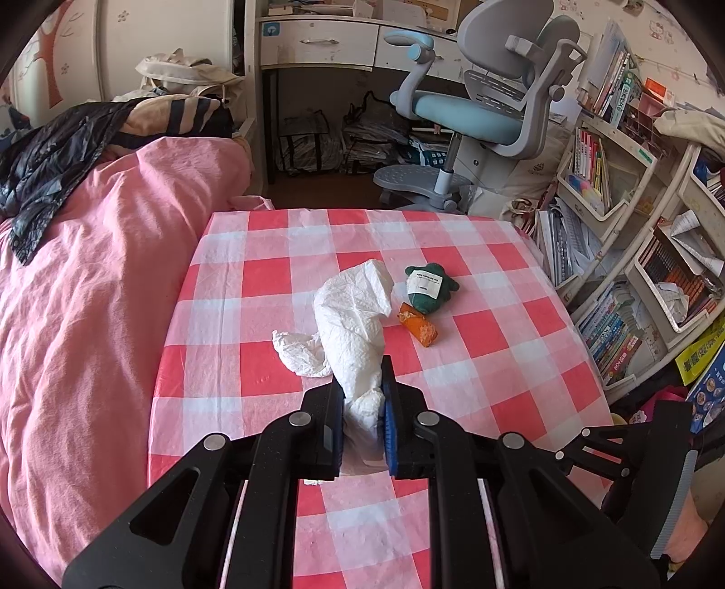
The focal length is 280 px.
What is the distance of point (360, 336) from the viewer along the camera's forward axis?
10.4cm

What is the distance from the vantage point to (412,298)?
0.283m

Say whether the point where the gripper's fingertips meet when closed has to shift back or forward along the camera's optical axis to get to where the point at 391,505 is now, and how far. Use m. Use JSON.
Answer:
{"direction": "forward", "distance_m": 0.040}

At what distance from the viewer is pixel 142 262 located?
24.3cm

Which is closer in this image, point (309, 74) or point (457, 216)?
point (457, 216)

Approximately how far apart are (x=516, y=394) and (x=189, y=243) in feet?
1.395

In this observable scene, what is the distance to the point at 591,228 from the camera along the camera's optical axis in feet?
2.068

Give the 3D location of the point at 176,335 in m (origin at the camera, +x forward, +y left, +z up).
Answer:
(0.232, 0.183, -0.040)

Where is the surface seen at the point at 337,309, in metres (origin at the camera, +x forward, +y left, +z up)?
(0.114, 0.009, -0.006)

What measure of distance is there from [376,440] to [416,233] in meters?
0.325

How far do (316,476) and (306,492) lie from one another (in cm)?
14.9

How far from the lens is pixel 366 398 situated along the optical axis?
91mm

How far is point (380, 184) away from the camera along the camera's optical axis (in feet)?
3.049

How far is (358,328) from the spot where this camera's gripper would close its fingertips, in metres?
0.033

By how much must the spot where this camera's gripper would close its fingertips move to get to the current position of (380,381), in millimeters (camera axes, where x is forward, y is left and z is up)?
(-32, -8, 3)

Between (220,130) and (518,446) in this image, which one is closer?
(518,446)

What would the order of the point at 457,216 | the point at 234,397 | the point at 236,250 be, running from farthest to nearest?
the point at 457,216 > the point at 236,250 > the point at 234,397

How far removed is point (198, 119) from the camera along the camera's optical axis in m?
0.444

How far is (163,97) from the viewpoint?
0.369 metres

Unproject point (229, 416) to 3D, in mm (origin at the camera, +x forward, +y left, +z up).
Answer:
(199, 109, -101)

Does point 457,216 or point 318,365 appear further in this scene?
point 457,216

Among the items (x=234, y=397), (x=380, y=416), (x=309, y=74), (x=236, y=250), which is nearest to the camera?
(x=380, y=416)

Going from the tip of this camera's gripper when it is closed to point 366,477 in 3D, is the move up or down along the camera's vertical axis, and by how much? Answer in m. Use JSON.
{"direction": "down", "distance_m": 0.107}

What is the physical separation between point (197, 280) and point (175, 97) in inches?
18.59

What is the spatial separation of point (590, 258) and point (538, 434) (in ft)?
2.737

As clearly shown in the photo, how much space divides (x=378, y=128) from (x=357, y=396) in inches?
55.87

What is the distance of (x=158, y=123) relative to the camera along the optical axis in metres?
0.376
